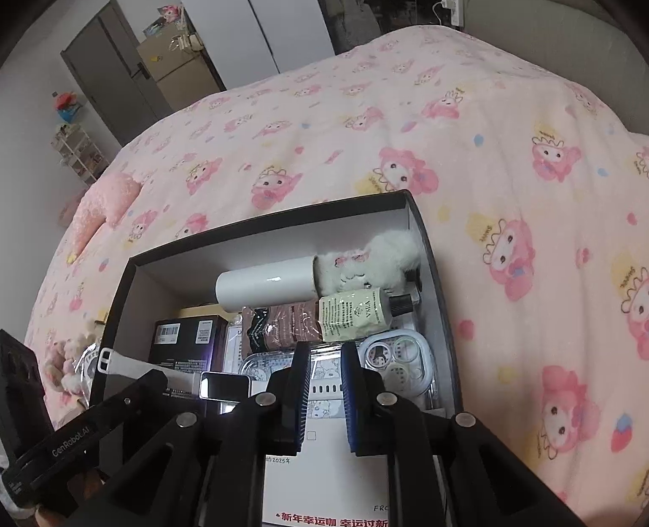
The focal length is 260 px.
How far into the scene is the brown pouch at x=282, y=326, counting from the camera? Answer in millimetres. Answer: 196 mm
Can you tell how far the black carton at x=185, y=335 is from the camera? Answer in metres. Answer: 0.236 m
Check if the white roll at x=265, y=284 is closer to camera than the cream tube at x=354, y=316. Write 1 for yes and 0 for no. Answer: 0
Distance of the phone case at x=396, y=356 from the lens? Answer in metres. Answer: 0.165 m
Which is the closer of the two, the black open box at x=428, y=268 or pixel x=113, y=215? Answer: the black open box at x=428, y=268
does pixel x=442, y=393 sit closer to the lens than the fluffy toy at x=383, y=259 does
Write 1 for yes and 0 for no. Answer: 1
